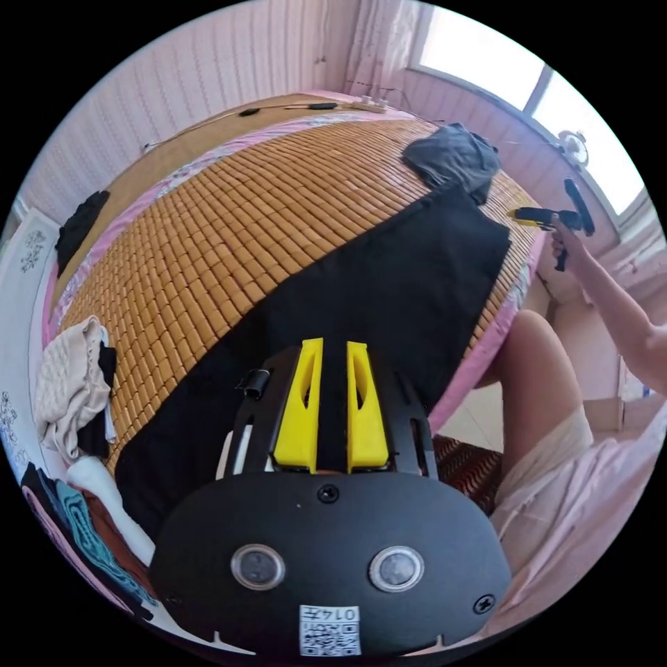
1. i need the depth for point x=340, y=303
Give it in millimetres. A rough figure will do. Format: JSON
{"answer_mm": 286}
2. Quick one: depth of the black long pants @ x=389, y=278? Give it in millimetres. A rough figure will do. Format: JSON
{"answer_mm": 297}
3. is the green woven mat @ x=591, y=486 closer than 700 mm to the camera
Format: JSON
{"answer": null}
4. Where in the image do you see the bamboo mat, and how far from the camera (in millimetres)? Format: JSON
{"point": [243, 208], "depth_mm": 349}
